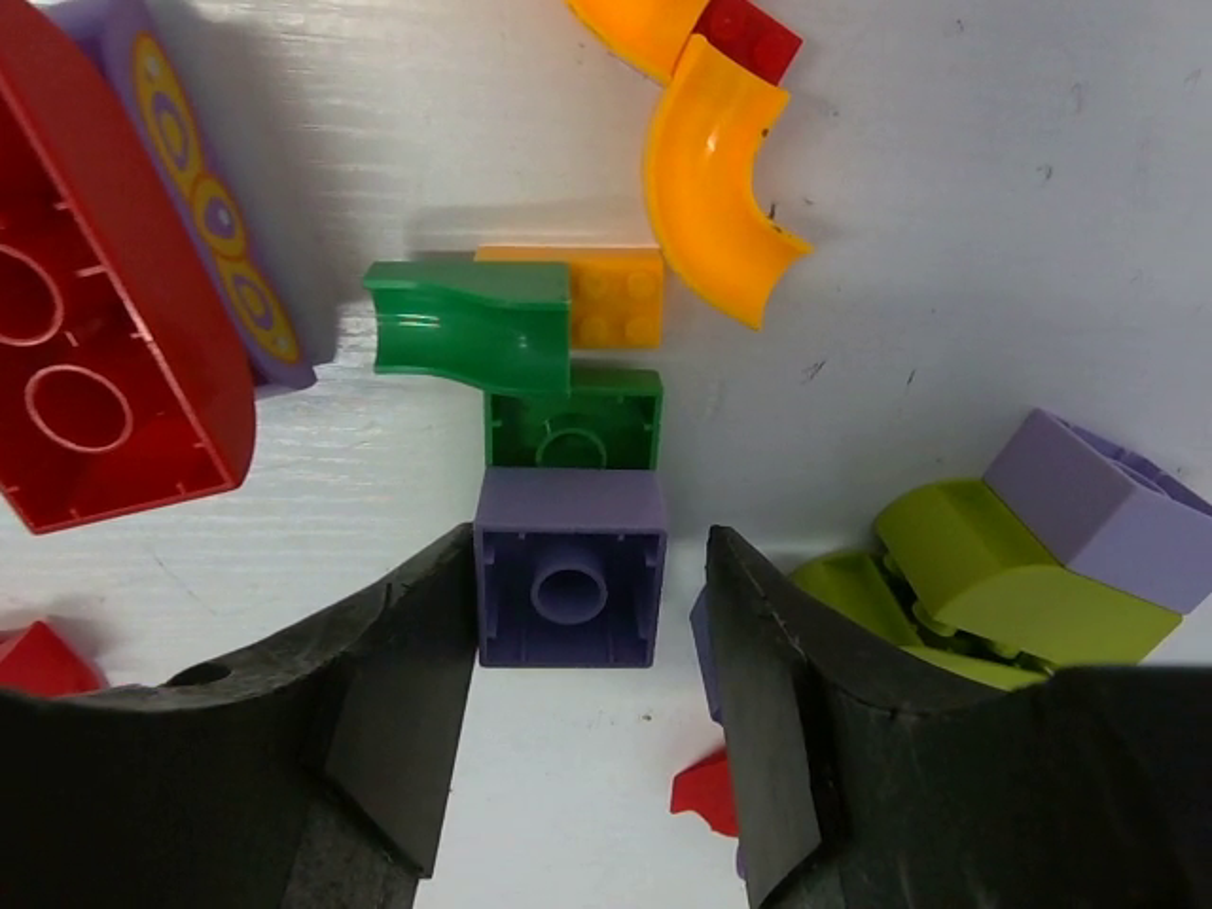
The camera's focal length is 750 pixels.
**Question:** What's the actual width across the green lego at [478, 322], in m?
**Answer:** Around 0.019m.

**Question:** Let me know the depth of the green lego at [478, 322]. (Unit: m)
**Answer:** Around 0.115m.

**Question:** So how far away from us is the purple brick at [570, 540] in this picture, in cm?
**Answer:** Around 13.0cm.

